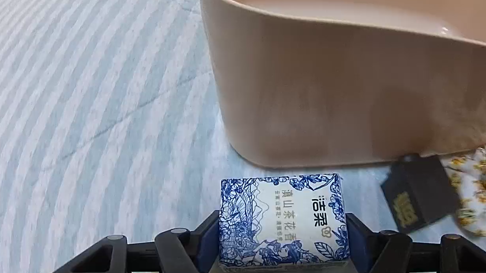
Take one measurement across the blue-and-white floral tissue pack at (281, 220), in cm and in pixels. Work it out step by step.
Real size ≈ 4.4 cm
Edge pixels: (280, 176), (284, 269)
Size in the image = √((284 − 280)² + (269 − 176)²) = 93 px
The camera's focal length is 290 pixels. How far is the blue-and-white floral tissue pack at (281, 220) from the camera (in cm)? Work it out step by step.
Depth = focal length × real size / size in the image = 290 × 4.4 / 93 = 13.7 cm
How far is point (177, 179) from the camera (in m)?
0.165
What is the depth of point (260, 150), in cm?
15.6
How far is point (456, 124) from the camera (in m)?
0.149
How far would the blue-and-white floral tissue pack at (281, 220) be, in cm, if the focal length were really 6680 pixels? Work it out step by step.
Depth = focal length × real size / size in the image = 6680 × 4.4 / 93 = 316.0 cm
